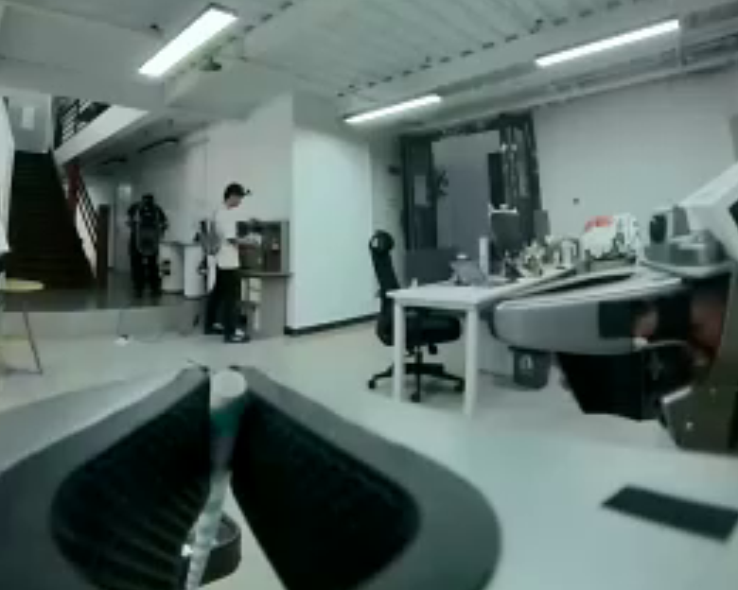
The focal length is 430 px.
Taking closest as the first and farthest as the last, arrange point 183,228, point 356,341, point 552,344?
point 552,344 → point 356,341 → point 183,228

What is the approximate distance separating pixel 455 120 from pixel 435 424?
157.40 inches

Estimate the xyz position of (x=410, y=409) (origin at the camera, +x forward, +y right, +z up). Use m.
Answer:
(2.912, 0.272, -0.729)

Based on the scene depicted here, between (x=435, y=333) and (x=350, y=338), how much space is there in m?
1.805

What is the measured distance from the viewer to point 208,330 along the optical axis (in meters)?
4.521

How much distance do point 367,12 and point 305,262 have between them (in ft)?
8.914

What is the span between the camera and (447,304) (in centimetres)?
257.9

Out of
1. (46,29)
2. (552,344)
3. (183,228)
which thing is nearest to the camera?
(552,344)

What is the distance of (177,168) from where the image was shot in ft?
17.315

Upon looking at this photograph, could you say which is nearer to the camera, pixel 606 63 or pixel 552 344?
pixel 552 344

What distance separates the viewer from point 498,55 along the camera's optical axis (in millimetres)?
3758

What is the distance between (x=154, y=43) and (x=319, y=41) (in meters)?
1.471

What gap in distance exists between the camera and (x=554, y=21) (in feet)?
10.849

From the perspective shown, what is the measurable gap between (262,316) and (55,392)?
7.925ft

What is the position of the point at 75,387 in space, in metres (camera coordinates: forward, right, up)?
(2.609, -1.967, -0.774)

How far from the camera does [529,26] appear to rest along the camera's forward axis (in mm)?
3378

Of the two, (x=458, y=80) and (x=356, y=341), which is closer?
(x=458, y=80)

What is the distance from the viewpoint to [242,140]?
15.743 feet

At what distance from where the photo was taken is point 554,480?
208.3 centimetres

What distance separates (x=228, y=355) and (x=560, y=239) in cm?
328.7

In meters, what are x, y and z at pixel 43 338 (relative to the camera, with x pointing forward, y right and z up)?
(3.470, -3.052, -0.624)

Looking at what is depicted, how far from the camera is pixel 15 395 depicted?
7.407ft
